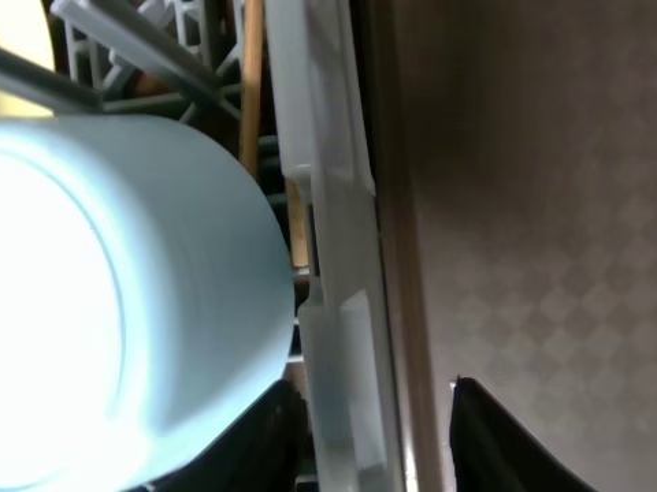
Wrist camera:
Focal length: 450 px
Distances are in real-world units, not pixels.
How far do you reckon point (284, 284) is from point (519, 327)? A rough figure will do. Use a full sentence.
The straight-line distance between point (284, 284) and point (519, 327) is 10 cm.
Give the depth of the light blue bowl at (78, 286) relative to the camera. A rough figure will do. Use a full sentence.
The light blue bowl at (78, 286) lies at roughly 10 cm from the camera.
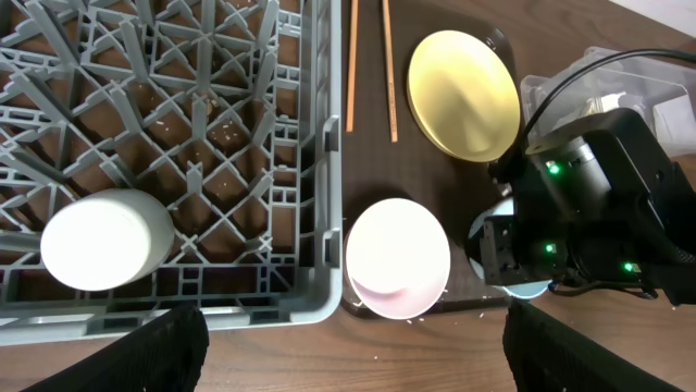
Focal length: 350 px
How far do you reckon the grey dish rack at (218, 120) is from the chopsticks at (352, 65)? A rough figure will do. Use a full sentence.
The straight-line distance between the grey dish rack at (218, 120) and the chopsticks at (352, 65) is 17 cm.
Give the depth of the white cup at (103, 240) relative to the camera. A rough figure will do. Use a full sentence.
The white cup at (103, 240) lies at roughly 21 cm from the camera.
